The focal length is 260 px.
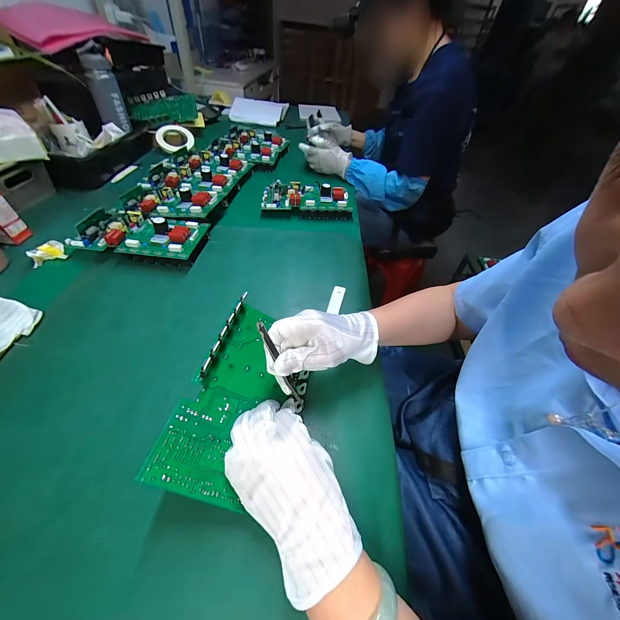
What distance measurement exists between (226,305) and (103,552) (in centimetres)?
31.7

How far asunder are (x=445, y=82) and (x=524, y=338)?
80.9 cm

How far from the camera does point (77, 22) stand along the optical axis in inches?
35.51

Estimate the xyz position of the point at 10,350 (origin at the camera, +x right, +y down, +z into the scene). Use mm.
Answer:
(-406, 55, 358)

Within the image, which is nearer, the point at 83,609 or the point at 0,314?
the point at 83,609

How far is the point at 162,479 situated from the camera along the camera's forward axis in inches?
8.74

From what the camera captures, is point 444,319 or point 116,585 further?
point 444,319

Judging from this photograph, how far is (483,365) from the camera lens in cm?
32.2

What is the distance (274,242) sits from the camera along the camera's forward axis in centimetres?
58.1

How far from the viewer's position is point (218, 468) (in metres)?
0.248

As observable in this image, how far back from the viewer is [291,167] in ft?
2.944

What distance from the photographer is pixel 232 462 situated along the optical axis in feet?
0.768

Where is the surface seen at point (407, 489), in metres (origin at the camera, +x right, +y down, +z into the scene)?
(0.125, 0.228, 0.335)

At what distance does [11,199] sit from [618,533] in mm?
976

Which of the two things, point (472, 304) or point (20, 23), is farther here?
point (20, 23)

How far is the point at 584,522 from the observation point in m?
0.190

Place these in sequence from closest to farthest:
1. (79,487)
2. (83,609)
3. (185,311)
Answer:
(83,609), (79,487), (185,311)

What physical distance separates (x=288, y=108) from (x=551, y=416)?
1.499 m

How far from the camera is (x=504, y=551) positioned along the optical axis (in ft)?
0.762

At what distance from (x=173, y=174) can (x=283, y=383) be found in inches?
25.33

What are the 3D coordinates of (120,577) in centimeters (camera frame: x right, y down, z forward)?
(-16.6, 23.5, 23.1)

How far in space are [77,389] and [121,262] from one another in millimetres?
260

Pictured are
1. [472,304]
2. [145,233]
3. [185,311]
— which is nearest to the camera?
[472,304]
